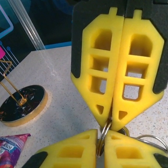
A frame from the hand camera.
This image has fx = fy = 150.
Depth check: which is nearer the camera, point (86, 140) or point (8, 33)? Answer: point (86, 140)
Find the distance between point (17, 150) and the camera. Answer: 0.348 meters
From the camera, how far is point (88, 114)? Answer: 0.379 meters
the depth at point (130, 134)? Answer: 0.301 meters
